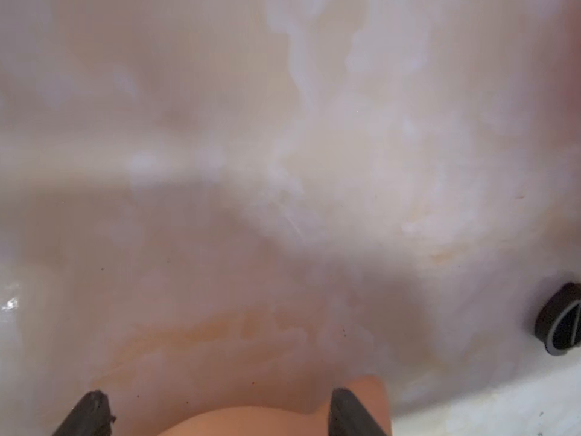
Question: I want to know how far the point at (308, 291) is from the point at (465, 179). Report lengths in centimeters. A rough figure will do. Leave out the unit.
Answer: 7

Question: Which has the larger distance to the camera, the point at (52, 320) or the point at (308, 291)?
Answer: point at (308, 291)

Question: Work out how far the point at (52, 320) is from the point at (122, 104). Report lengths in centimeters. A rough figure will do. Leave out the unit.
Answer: 6

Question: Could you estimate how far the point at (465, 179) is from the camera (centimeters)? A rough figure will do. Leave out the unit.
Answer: 15

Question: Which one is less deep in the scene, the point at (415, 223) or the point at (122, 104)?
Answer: point at (122, 104)

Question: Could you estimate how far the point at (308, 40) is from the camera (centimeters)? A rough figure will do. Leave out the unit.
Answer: 11

